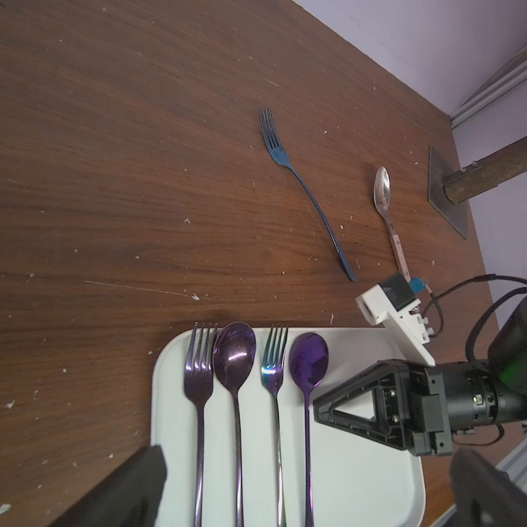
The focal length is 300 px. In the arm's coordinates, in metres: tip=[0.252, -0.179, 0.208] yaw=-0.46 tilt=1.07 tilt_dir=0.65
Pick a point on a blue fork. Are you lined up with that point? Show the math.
Blue fork: at (275, 141)
Spot straight below the gripper: (155, 435)
Gap right in the image: about 0.079 m
Gap up in the image: about 0.326 m
Image right, in the arm's axes = (cos(yaw), sin(yaw)) = (cos(-0.46), sin(-0.46)) = (0.896, -0.444)
Image up, in the arm's axes = (-sin(yaw), cos(yaw)) = (0.444, 0.896)
Move = gap right * image right + gap up * image up = 0.079 * (0.896, -0.444) + 0.326 * (0.444, 0.896) = (0.216, 0.257) m
Target = tip + move = (0.252, -0.179) + (0.216, 0.257) = (0.468, 0.078) m
Distance to move = sqrt(0.216^2 + 0.257^2) = 0.336 m
Lined up (within 0.02 m)? 0.336 >= 0.02, so no
